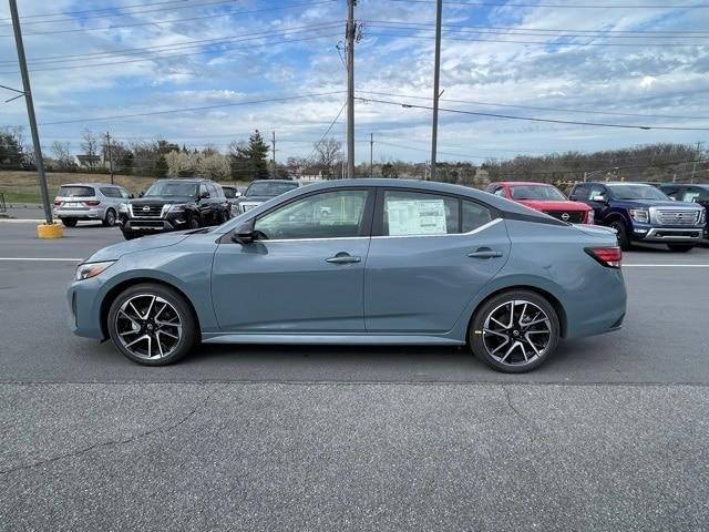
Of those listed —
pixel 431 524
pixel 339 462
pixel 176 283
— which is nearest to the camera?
pixel 431 524

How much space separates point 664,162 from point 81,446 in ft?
189

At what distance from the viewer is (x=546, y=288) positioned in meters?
3.82

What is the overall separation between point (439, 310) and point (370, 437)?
4.34 feet

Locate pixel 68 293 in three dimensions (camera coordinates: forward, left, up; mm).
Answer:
(4059, 2498, -237)

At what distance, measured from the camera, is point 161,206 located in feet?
43.2

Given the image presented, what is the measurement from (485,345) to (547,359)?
2.38 ft

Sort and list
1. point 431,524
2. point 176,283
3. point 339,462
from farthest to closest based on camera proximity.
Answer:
point 176,283 → point 339,462 → point 431,524

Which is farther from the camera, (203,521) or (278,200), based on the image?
(278,200)

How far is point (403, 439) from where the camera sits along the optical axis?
2887 millimetres

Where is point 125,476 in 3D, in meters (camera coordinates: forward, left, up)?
(2.52, 1.24, -1.14)

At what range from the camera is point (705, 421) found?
3.10m

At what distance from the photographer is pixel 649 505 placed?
2291 millimetres

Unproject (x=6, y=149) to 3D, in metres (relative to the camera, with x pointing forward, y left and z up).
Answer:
(77.12, 57.76, 19.38)

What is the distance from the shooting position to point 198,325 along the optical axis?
4.01 meters

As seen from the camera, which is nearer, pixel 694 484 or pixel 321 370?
pixel 694 484

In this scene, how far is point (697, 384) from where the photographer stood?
372 cm

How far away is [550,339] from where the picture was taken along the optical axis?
390 cm

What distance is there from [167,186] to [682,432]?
14.7 meters

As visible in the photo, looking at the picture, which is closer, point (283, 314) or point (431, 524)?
point (431, 524)

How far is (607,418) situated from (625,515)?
103cm

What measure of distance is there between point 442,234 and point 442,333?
830 mm

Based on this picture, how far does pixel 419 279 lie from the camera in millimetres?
3801
